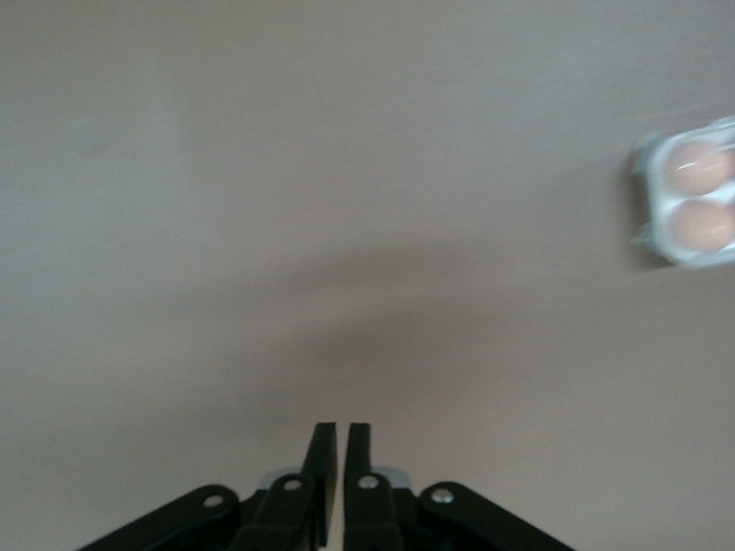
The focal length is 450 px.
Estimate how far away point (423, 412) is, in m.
0.440
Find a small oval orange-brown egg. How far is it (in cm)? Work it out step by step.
Location: (703, 224)
Edge pixels: (702, 201), (702, 251)
Span in the image = 251 - 201 = 50 px
True span ~ 3.7 cm
Distance = focal length * true span / span in the image = 450 * 3.7 / 50 = 33.3 cm
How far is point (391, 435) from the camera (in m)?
0.450
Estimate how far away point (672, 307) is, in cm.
38.6
